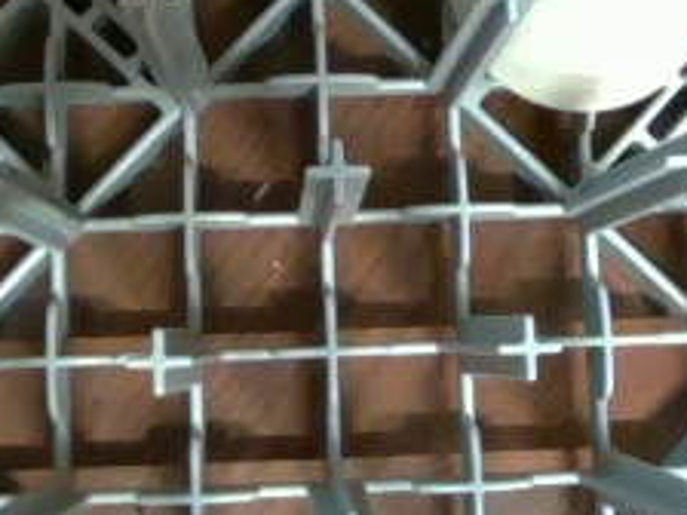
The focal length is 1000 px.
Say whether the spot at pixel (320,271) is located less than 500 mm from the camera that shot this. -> yes
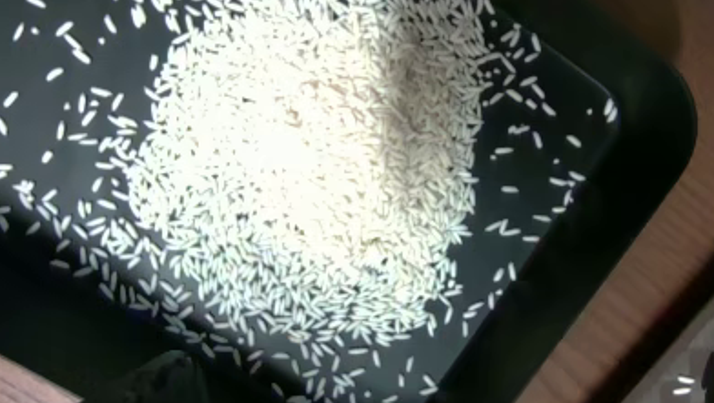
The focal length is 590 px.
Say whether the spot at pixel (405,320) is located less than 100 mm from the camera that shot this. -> no
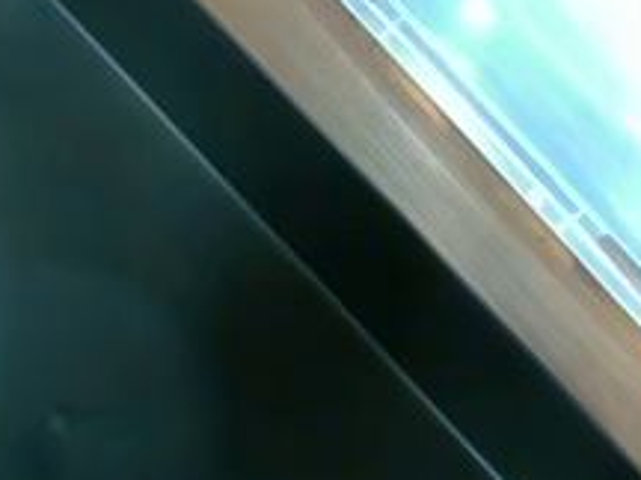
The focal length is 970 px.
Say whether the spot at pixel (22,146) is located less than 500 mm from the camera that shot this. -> yes
